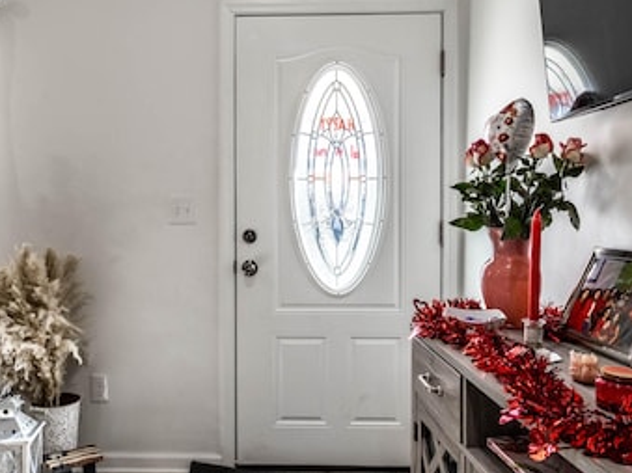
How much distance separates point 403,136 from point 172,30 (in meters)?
1.17

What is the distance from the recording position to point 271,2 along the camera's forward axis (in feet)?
9.22

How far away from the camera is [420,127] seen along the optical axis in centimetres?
287

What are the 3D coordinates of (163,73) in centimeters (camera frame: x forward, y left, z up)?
(283, 71, 76)

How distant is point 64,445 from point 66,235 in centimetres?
93

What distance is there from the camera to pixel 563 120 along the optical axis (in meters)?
1.74

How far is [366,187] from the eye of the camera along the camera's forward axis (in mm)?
2880

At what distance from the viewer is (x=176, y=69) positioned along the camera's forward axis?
111 inches

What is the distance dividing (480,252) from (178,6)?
1749mm

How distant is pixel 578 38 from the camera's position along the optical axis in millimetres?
1509

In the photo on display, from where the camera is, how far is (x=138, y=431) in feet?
9.38

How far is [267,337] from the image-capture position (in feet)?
9.41

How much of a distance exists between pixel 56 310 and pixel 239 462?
110cm

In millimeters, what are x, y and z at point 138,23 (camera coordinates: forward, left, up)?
(2813, 824, 991)

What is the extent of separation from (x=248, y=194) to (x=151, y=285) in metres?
0.62

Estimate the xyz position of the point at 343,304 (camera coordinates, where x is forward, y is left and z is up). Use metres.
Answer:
(2.88, -0.12, -0.31)

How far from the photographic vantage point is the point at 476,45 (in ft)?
8.89

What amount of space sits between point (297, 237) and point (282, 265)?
146 millimetres
